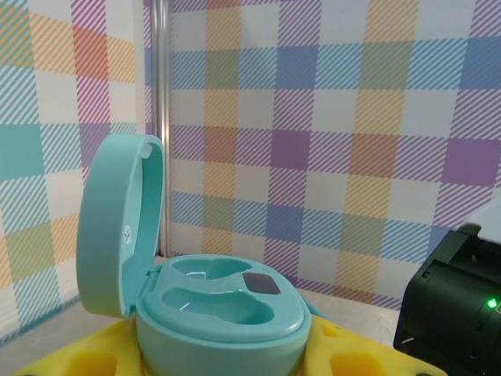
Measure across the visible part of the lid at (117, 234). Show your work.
True span: about 4.4 cm
Opposite edges: (107, 314), (130, 135)
Span in the image = sqrt((130 - 107)^2 + (314 - 135)^2) = 180 px
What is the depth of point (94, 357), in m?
0.07
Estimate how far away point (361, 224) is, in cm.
75.7
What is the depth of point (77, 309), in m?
0.65
